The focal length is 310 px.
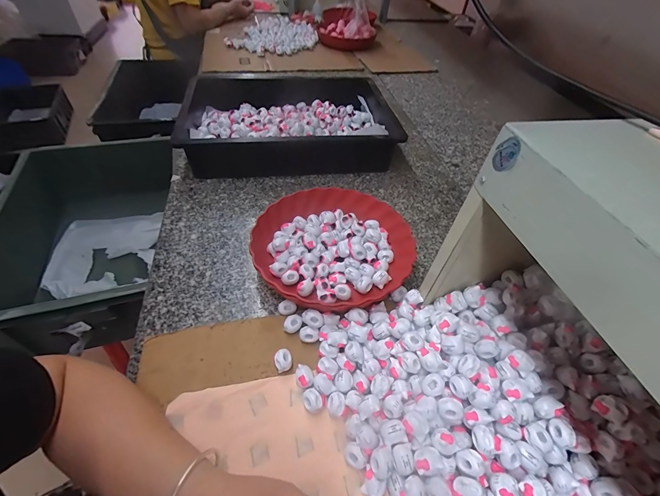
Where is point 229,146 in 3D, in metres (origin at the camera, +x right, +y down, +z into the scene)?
(-0.181, -0.182, 0.564)

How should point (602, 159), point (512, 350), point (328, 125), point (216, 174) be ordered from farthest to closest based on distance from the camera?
point (328, 125) > point (216, 174) > point (512, 350) > point (602, 159)

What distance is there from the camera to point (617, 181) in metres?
0.221

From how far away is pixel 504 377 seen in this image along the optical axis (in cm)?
33.0

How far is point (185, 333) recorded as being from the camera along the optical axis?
0.406 m

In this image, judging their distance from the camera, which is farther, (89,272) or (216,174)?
(89,272)

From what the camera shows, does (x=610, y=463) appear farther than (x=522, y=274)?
No

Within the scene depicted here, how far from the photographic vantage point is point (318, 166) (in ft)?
2.117

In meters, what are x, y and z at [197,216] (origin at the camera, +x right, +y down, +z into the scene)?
(-0.233, -0.056, 0.551)

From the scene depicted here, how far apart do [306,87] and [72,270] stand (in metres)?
0.690

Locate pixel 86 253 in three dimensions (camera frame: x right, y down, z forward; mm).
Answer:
(-563, 13, 723)

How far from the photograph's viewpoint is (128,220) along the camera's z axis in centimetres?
81.1

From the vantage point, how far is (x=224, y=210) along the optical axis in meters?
0.568

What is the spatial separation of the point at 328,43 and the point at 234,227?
0.952m

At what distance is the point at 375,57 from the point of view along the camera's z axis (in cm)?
129.3

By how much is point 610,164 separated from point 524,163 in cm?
5.7

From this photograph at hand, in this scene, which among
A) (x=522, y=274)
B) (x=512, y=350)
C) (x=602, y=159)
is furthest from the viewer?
(x=522, y=274)

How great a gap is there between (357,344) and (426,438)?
118mm

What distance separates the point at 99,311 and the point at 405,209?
1.847 feet

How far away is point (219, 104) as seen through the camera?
0.726 m

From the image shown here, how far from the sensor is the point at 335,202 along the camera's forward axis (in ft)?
1.838

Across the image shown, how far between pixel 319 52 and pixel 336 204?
874 mm

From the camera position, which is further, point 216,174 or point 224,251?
point 216,174
